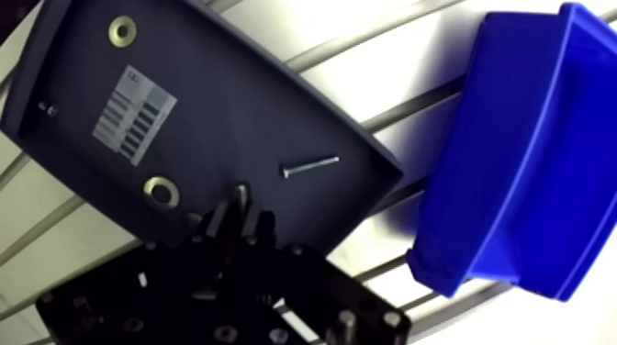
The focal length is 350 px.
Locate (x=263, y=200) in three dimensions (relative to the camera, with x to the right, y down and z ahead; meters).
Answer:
(-0.025, 0.011, 0.207)

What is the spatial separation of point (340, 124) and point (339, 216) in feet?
0.178

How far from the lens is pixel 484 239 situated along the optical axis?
0.142 meters

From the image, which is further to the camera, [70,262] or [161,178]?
[70,262]

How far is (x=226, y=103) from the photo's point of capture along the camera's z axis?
0.596 feet

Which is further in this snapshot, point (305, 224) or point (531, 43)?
point (305, 224)

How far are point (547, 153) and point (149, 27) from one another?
26.4 cm

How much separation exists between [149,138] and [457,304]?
0.868 ft

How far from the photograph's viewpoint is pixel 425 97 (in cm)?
19.5

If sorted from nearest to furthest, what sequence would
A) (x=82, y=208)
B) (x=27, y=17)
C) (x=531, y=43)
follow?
1. (x=531, y=43)
2. (x=27, y=17)
3. (x=82, y=208)

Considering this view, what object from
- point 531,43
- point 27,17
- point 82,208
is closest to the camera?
point 531,43

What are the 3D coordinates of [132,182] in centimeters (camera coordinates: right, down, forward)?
(-10.6, 0.0, 19.8)

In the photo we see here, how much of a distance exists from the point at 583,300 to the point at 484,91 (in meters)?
0.286

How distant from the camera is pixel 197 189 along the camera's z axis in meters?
0.202

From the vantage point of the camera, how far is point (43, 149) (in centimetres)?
17.0

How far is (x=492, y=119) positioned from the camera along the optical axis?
151mm

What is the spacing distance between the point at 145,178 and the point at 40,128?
81 millimetres

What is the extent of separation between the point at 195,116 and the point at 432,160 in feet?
0.466

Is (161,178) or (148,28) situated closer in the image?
(148,28)

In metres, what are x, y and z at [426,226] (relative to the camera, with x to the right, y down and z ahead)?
(0.073, 0.026, 0.201)

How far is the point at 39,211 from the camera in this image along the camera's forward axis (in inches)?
8.31

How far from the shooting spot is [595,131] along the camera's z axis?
0.165 m

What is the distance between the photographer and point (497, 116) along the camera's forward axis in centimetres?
14.8
